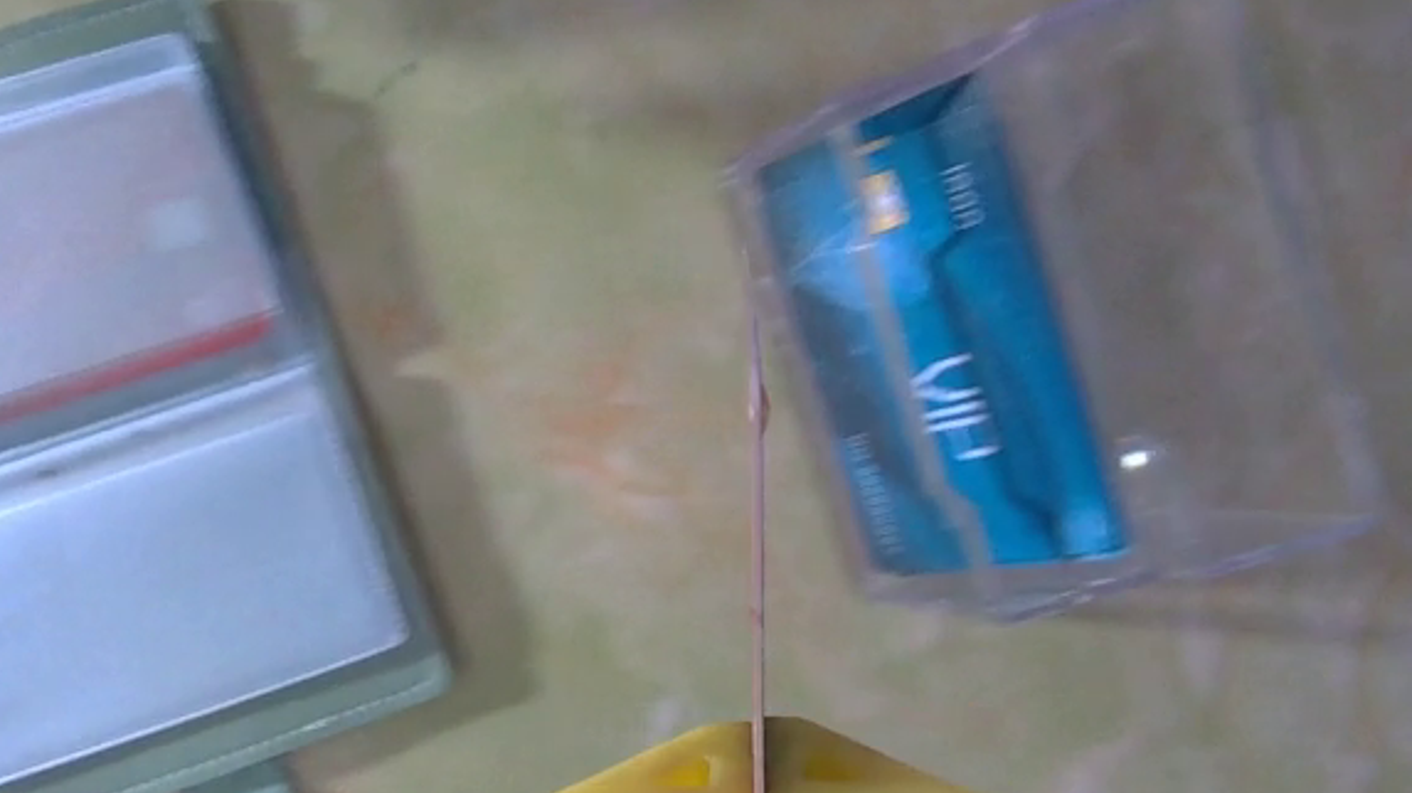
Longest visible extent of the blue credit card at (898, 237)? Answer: It measures roughly 9.1cm.
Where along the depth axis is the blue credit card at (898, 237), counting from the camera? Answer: Roughly 18.7cm.
